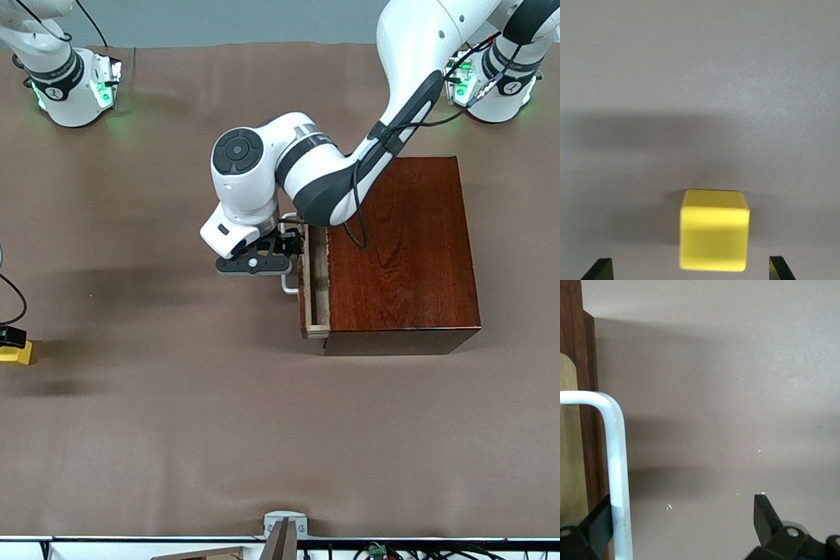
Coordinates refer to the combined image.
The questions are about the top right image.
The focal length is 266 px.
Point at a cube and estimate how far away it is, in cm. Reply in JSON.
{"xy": [715, 230], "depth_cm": 19.2}
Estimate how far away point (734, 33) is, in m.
0.21
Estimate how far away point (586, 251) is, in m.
0.24
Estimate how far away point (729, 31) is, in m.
0.21
